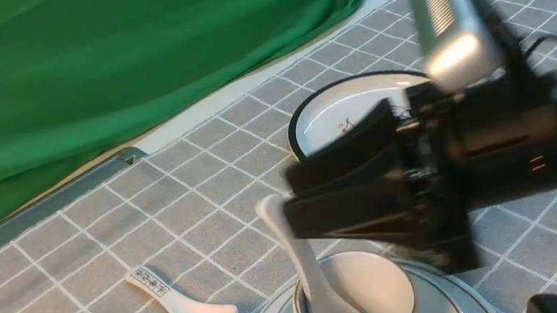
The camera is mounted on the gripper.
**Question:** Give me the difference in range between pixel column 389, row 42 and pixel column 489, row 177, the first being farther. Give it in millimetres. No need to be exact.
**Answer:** 506 mm

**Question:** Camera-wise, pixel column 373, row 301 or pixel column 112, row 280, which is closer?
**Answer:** pixel column 373, row 301

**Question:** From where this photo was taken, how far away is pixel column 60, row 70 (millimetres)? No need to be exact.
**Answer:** 638 mm

